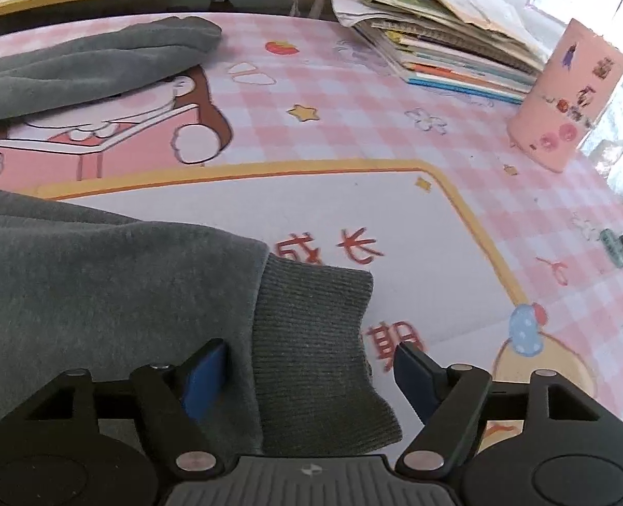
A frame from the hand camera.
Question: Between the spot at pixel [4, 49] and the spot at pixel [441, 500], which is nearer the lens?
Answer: The spot at pixel [441, 500]

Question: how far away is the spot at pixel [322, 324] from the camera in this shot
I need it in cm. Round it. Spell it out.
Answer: Fifteen centimetres

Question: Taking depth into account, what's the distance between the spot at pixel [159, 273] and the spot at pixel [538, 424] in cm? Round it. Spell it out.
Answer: Thirteen centimetres

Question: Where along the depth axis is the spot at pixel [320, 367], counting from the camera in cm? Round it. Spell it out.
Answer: Fourteen centimetres

